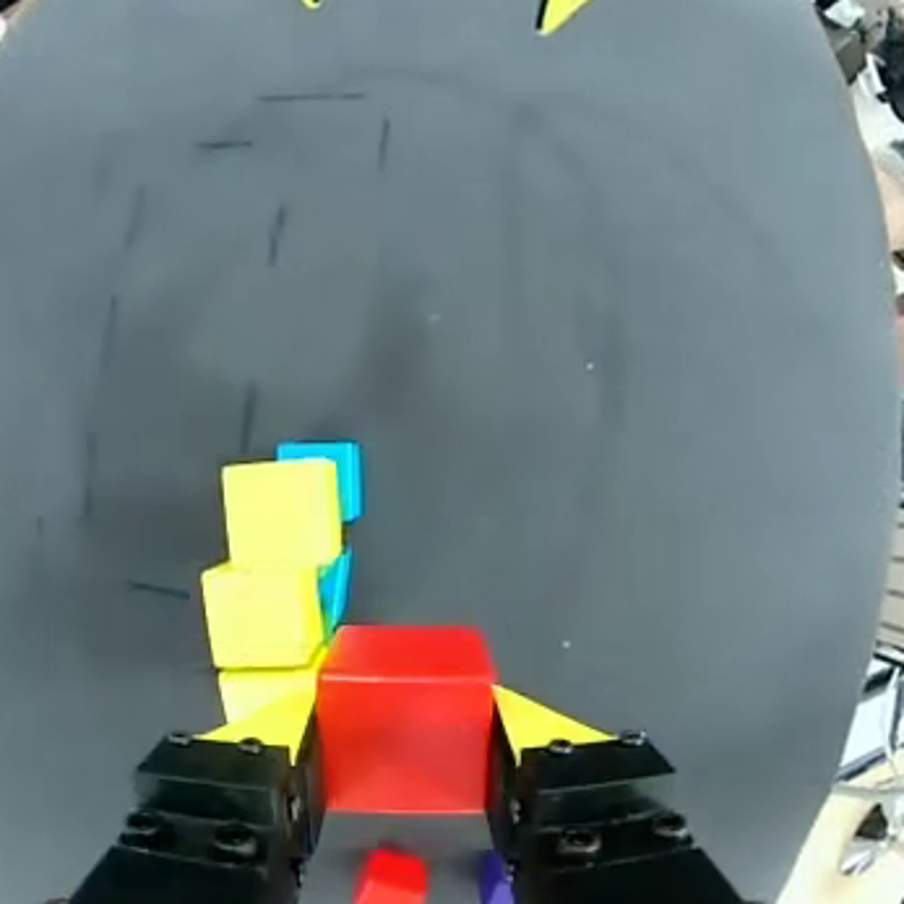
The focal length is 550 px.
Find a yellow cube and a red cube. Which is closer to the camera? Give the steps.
Yellow cube: at (282, 501), depth ≈ 15.5 cm
Red cube: at (392, 884), depth ≈ 21.5 cm
Comparison: 15.5 < 21.5
Closer to the camera: yellow cube
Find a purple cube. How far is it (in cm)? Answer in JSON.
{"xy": [496, 889], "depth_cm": 21.2}
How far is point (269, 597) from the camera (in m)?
0.154
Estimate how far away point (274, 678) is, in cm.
15.4
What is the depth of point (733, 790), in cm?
23.9
